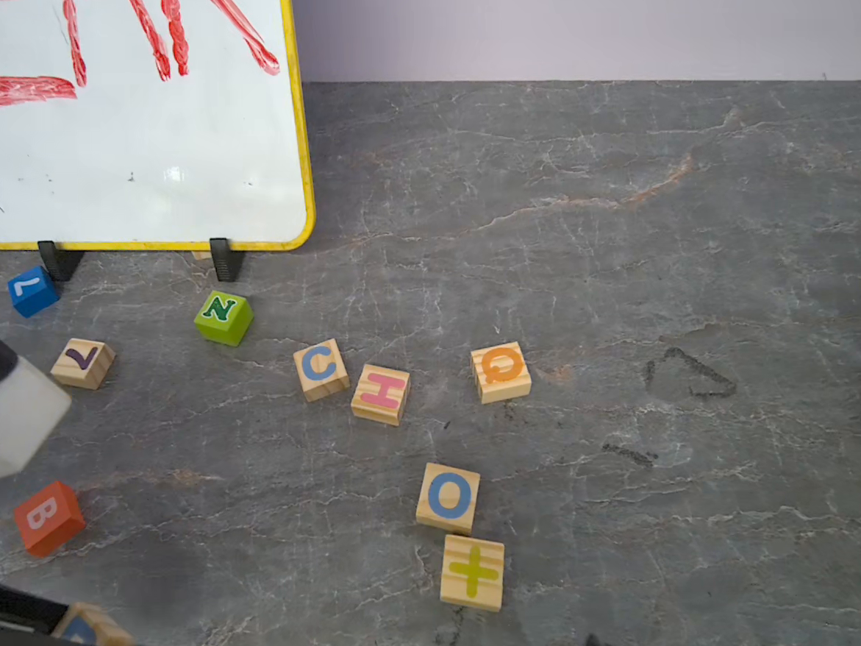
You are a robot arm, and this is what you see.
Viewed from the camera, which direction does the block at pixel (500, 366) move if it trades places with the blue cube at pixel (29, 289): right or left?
Left
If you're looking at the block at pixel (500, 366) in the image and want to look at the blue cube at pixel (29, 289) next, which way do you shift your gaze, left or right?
Left
